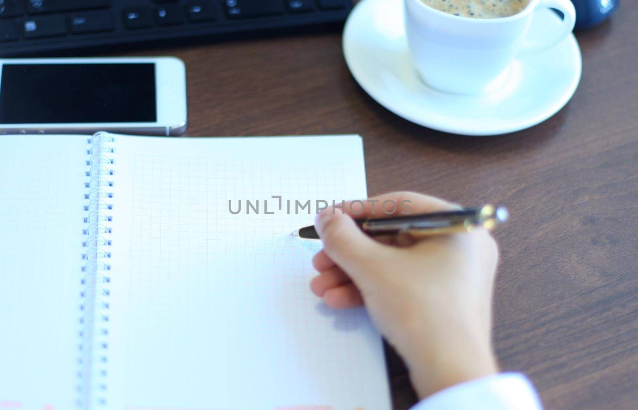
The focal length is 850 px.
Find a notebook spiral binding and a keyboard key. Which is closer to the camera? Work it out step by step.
Notebook spiral binding: at (95, 274), depth ≈ 44.6 cm
Keyboard key: at (92, 22), depth ≈ 54.6 cm
Depths: 44.6 < 54.6
Closer: notebook spiral binding
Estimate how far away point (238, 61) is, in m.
0.561
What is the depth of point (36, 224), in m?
0.465
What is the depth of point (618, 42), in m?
0.589
